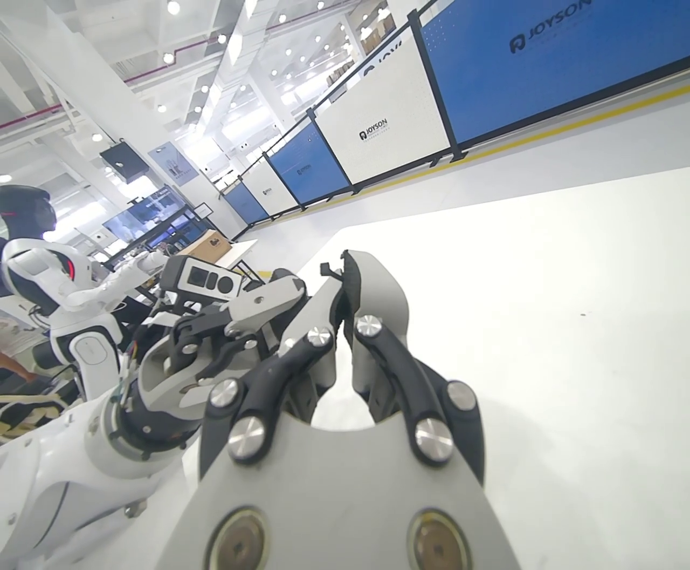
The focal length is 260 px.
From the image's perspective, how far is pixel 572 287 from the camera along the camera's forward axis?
24.3 cm

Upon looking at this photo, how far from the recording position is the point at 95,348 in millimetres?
1276

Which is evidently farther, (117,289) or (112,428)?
(117,289)

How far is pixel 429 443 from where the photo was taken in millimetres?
55

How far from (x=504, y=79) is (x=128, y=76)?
524.7cm

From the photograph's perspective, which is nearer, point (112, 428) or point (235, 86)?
point (112, 428)

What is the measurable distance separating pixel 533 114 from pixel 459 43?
2.528 ft

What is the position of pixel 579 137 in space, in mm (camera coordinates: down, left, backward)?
(-844, -1427, -1515)

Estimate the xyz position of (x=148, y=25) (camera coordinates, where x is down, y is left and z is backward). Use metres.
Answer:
(-3.626, 2.958, -3.469)

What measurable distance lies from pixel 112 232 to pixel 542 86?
5543 mm

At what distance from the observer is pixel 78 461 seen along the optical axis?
0.158 m

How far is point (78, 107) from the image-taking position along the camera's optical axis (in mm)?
3225

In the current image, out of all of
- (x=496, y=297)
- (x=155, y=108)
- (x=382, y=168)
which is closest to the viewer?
(x=496, y=297)

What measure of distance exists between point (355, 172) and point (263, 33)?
3.101m

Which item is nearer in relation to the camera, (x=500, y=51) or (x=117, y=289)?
(x=117, y=289)

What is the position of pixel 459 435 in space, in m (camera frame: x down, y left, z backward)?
(0.040, -0.027, -0.061)

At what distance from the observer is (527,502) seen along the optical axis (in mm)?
158

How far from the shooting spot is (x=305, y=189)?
12.751 ft

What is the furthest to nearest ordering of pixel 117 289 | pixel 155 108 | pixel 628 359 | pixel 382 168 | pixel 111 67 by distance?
pixel 155 108 > pixel 111 67 > pixel 382 168 > pixel 117 289 > pixel 628 359

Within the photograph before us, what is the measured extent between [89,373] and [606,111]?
11.217ft

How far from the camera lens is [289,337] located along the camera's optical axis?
87 millimetres

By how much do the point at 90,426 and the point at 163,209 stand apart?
476.8cm

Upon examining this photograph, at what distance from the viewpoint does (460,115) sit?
6.972 feet
